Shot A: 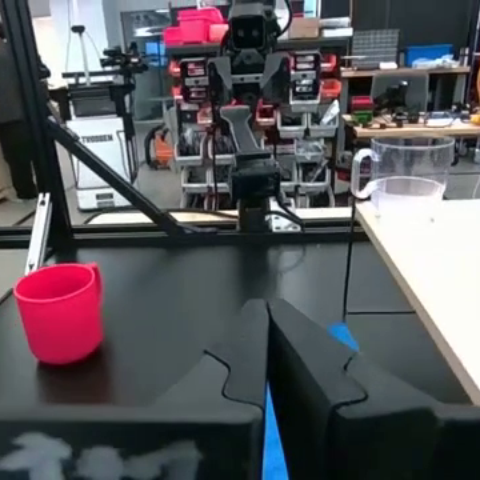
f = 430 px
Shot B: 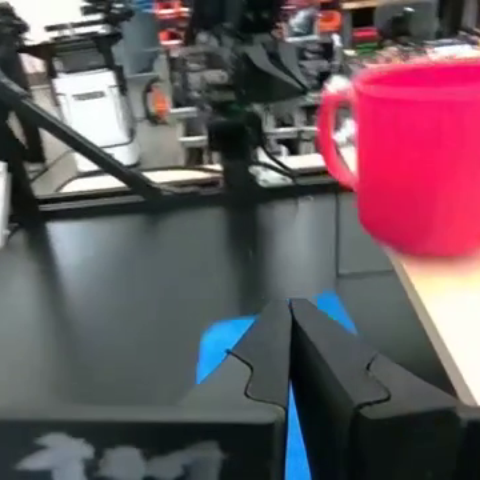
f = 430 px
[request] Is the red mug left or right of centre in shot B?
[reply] right
